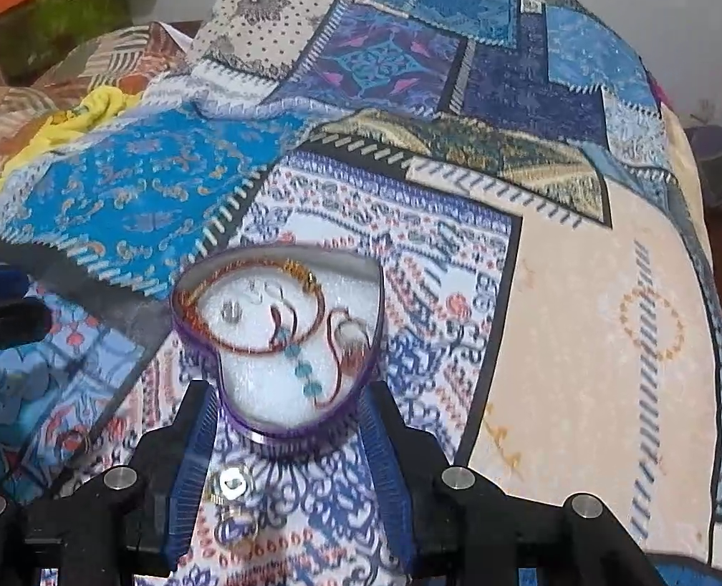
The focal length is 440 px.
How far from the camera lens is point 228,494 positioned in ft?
0.549

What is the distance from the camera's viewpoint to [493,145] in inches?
13.51

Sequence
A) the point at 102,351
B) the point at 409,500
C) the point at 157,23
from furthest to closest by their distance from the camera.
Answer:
the point at 157,23
the point at 102,351
the point at 409,500

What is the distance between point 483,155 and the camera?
0.324m

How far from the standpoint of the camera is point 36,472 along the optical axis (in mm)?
165

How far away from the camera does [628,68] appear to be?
0.542 metres

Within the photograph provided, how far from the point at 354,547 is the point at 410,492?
0.323 ft

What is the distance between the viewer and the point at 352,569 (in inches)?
5.82

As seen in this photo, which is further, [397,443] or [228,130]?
[228,130]

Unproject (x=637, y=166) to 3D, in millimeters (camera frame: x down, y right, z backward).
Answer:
(-146, 341, -443)

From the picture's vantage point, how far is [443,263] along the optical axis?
0.258 m

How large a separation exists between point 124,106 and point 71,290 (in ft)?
1.678

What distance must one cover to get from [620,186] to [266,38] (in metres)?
0.475

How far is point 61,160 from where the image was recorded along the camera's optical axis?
0.321 meters

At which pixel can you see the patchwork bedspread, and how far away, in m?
(568, 314), 0.243 m

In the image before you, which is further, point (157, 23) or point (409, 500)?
point (157, 23)

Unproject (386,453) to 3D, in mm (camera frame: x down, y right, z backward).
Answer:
(36, 7, -95)

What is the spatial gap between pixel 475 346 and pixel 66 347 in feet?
0.730
